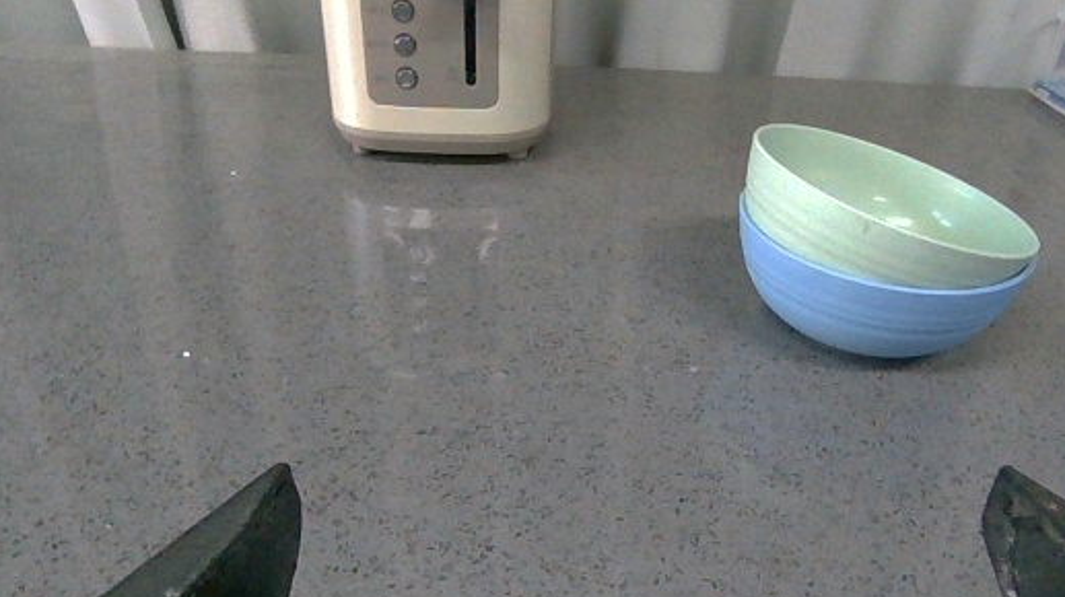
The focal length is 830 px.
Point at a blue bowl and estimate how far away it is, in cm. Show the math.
Location: (857, 315)
Endpoints: (745, 261), (994, 319)
Size in pixels = sqrt((994 - 745)^2 + (319 - 261)^2) = 256 px
Real size: about 11.0 cm
Depth = focal length * real size / size in pixels = 830 * 11.0 / 256 = 35.7 cm
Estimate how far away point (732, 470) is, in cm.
32.1
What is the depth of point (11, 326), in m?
0.385
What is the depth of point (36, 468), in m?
0.306
